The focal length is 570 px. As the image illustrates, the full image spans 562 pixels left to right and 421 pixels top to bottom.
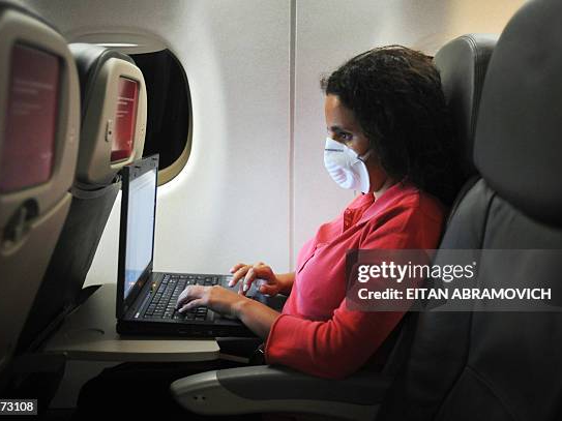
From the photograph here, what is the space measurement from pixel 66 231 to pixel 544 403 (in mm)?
1029

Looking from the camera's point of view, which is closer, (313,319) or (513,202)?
(513,202)

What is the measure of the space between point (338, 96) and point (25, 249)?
0.86 meters

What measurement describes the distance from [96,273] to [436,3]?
1765 millimetres

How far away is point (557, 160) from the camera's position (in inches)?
35.9

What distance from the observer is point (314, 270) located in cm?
150

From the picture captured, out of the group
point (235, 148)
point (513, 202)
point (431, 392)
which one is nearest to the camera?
point (513, 202)

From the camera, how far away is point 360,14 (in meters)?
2.22

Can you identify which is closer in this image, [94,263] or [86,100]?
[86,100]

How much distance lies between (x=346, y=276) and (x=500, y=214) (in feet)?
1.37

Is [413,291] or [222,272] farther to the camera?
[222,272]

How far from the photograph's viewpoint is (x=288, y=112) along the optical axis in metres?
2.29

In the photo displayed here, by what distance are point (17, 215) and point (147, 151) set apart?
171cm

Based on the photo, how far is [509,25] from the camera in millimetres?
1094

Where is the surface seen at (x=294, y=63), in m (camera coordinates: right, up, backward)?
(0.05, 0.58, -2.25)

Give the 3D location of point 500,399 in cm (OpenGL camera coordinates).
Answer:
(42, -36, -109)

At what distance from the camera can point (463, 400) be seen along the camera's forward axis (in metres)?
1.20

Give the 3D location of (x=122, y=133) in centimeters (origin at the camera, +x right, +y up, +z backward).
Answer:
(-41, 20, -149)

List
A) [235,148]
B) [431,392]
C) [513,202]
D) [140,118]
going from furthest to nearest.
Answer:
[235,148]
[140,118]
[431,392]
[513,202]

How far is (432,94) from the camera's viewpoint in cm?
136

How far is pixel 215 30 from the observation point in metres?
2.22

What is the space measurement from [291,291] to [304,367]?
0.50m

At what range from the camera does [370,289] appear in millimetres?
1290
